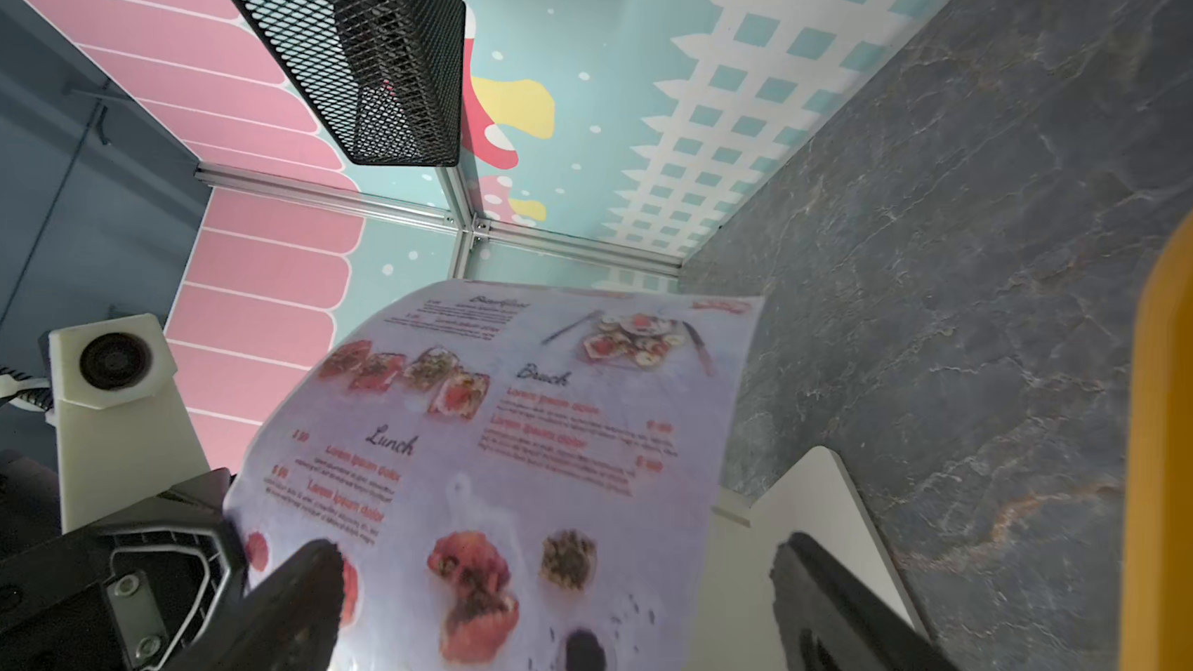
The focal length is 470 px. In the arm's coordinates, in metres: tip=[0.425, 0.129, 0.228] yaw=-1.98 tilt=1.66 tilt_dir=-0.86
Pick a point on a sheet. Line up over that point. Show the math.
Sheet: at (538, 443)
Spot straight below the gripper: (565, 576)
Gap right in the image ~ 0.018 m (measured in the arm's xy plane; from this camera angle, the point appears left of the landing spot)
Gap up in the image ~ 0.020 m
Image right, in the arm's axes = (cos(yaw), sin(yaw)) = (cos(-1.98), sin(-1.98)) = (-0.398, -0.917)
Image up, in the arm's axes = (-sin(yaw), cos(yaw)) = (0.917, -0.398)
Move = gap right * image right + gap up * image up = 0.018 * (-0.398, -0.917) + 0.020 * (0.917, -0.398) = (0.011, -0.024) m
Target = tip + move = (0.425, 0.129) + (0.011, -0.024) = (0.436, 0.105) m
Length of the move = sqrt(0.011**2 + (-0.024)**2) = 0.026 m
Lined up to begin with (within 0.02 m)? 0.026 >= 0.02, so no
